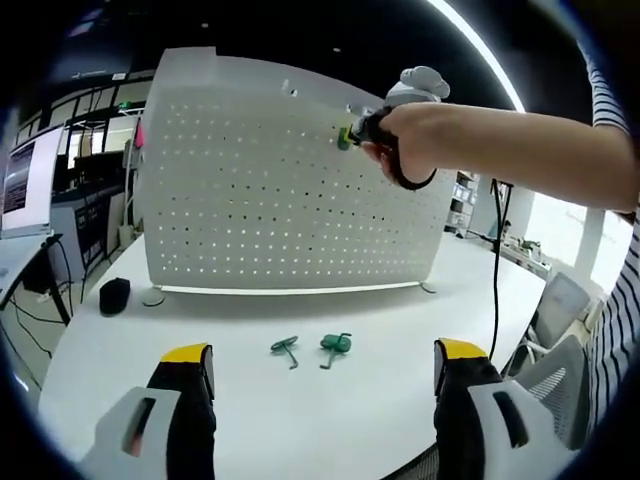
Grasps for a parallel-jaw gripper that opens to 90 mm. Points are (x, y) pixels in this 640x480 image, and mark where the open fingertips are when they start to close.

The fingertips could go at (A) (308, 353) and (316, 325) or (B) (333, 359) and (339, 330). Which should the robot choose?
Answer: B

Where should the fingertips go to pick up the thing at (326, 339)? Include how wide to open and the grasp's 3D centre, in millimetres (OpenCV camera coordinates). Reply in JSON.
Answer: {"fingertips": [[334, 357], [338, 332]], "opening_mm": 60, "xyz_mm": [22, 153, 307]}

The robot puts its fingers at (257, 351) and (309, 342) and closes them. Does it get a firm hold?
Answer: Yes

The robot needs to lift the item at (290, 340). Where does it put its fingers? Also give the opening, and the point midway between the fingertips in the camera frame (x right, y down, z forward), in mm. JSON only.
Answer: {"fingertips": [[284, 337], [286, 359]], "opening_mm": 46, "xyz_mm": [-53, 148, 281]}

